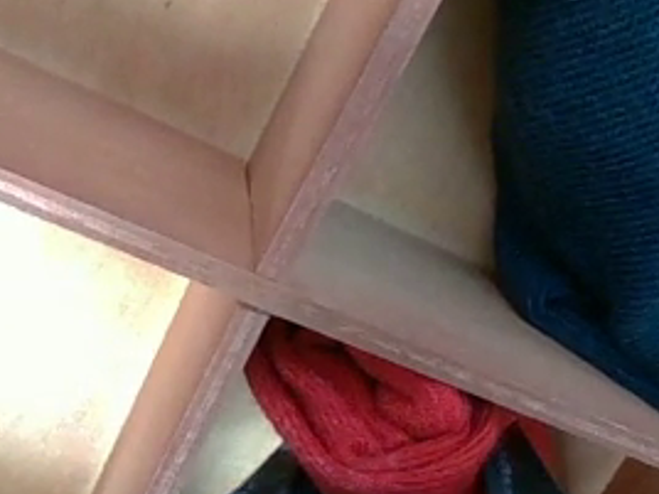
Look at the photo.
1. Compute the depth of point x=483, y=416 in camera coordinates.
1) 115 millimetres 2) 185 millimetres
1
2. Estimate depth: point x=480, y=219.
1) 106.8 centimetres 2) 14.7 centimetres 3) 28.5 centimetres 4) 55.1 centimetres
2
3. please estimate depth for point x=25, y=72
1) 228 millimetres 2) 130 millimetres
2
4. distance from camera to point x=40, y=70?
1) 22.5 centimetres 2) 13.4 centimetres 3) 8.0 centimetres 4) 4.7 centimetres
2
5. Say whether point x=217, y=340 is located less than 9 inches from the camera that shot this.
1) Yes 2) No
1
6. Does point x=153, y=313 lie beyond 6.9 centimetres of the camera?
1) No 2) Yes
2
